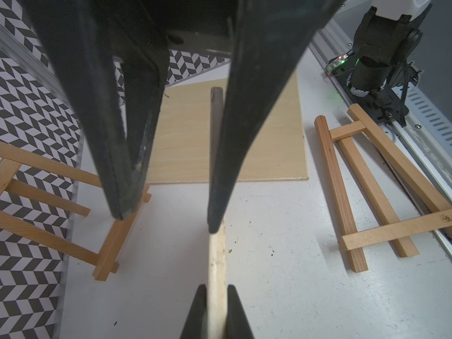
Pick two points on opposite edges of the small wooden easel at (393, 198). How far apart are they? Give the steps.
Actual span ≈ 21.9 cm
Opposite edges: (373, 121), (409, 256)
Span in pixels = √((409 - 373)² + (256 - 121)²) = 140 px
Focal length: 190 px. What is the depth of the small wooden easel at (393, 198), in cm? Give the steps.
Distance = focal length × actual span / span in pixels = 190 × 21.9 / 140 = 29.7 cm
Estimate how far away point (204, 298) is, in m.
0.079
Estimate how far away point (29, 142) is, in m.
0.468
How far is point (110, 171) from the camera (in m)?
0.067
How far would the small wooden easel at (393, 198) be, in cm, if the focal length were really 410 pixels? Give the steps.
Distance = focal length × actual span / span in pixels = 410 × 21.9 / 140 = 64.1 cm
